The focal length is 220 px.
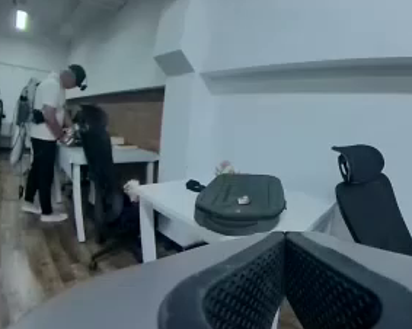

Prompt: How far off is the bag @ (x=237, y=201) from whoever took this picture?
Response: ~0.85 metres

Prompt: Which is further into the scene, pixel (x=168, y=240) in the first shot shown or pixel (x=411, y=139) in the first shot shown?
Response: pixel (x=168, y=240) in the first shot shown

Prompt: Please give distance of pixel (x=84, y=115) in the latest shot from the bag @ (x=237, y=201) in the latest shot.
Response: ~1.16 metres

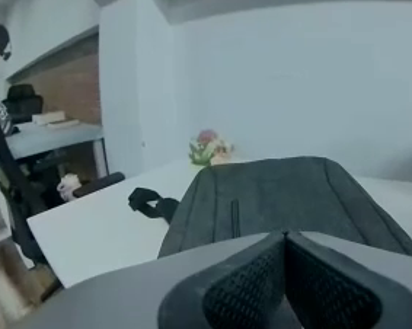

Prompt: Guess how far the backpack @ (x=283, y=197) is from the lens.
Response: ~0.36 metres

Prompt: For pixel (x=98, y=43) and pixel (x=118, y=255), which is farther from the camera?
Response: pixel (x=98, y=43)

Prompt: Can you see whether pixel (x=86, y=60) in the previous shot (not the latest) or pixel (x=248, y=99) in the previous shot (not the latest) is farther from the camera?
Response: pixel (x=86, y=60) in the previous shot (not the latest)

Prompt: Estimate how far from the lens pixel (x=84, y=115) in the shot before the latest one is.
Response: ~1.42 metres

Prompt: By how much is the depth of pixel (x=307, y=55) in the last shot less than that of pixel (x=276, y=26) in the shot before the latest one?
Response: 0.46 metres

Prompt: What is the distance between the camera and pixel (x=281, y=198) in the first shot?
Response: ~0.80 metres

